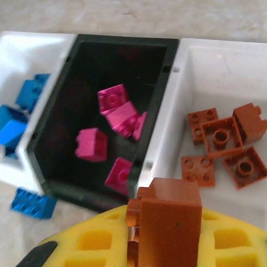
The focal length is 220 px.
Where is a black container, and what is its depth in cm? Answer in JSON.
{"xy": [127, 42], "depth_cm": 22.2}
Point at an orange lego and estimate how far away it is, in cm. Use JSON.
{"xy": [168, 220], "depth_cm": 6.0}
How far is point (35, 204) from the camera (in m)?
0.256
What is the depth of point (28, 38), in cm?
26.9
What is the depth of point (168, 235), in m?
0.061
